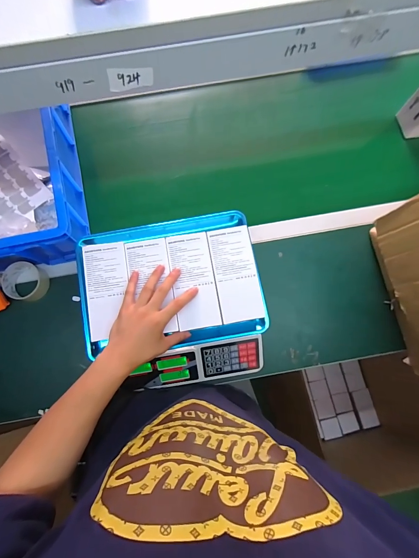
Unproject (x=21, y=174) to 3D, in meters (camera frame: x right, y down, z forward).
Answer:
(-0.434, -0.240, 0.624)

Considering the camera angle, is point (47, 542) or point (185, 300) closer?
point (47, 542)

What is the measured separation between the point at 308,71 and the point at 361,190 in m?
0.372

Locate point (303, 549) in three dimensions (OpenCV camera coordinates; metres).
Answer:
(0.065, 0.191, 0.200)

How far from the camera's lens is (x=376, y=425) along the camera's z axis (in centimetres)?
122.4

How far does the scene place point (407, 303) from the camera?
555 millimetres

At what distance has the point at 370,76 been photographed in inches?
32.82

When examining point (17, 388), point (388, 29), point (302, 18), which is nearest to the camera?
point (302, 18)

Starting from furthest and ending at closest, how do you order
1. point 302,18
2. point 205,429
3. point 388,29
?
point 205,429 > point 388,29 > point 302,18

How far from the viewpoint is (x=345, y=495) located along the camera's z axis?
28.2 centimetres

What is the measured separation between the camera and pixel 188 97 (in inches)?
30.49

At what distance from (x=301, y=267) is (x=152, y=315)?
39.8 cm

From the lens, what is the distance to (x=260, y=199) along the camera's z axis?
0.806m

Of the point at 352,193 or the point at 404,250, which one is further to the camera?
the point at 352,193

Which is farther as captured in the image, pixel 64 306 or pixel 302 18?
pixel 64 306

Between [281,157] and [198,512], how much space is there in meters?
0.781

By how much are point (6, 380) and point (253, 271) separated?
1.957ft

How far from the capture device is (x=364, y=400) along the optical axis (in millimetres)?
1228

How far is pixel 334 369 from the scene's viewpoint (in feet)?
4.040

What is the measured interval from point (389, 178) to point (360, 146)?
11.0 cm

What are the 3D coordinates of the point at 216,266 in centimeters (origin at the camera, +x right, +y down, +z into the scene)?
(0.9, -2.0, 48.6)

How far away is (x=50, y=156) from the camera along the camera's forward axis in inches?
20.51

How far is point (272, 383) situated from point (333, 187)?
0.554m
